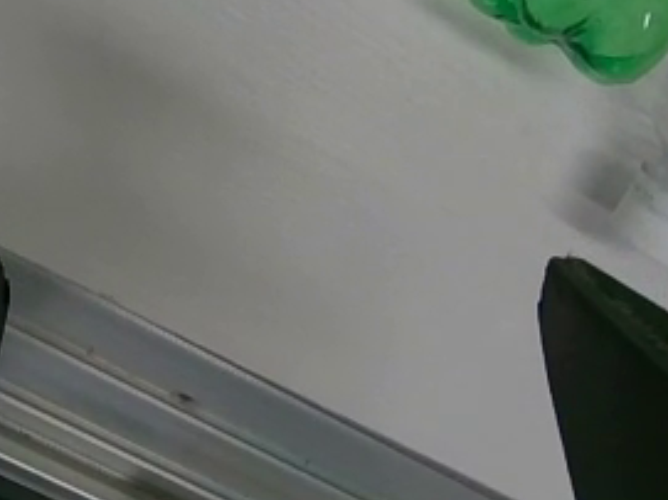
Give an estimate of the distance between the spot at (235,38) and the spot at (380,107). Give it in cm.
My estimate is 5.5 cm.
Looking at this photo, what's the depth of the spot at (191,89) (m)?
Looks like 0.320 m.
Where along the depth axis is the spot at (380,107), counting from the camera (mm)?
328 mm or so.
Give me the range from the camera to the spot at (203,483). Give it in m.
Around 0.404 m.
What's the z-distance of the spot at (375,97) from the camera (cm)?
The camera is 32.6 cm from the spot at (375,97).
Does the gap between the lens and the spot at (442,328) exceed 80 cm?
no
